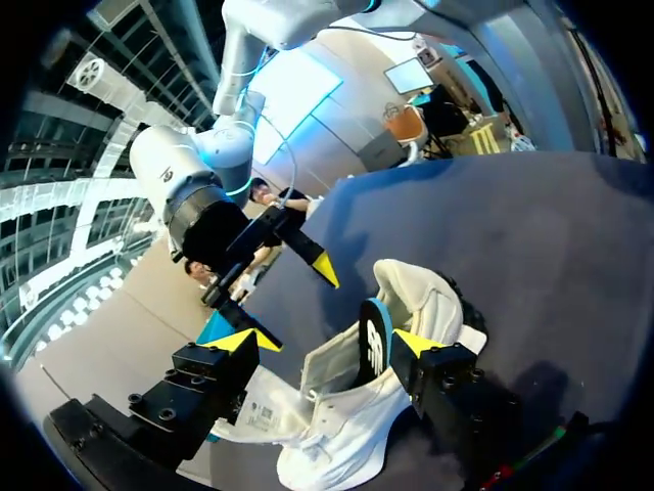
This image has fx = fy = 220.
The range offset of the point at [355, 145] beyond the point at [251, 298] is 1.046 metres.
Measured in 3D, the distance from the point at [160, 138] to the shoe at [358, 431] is 0.401 metres.
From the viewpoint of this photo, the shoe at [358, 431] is 0.117 metres away.
